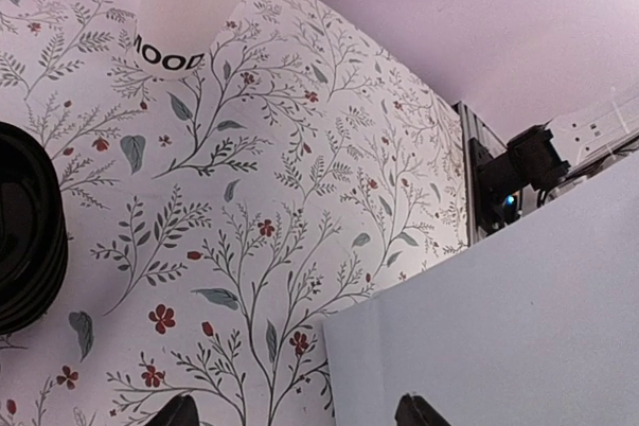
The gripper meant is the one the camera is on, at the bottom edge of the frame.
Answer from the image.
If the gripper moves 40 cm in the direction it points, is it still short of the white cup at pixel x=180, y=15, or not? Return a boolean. false
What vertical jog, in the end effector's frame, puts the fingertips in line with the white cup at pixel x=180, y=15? 13.4 cm up
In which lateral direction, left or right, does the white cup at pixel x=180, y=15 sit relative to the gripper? left
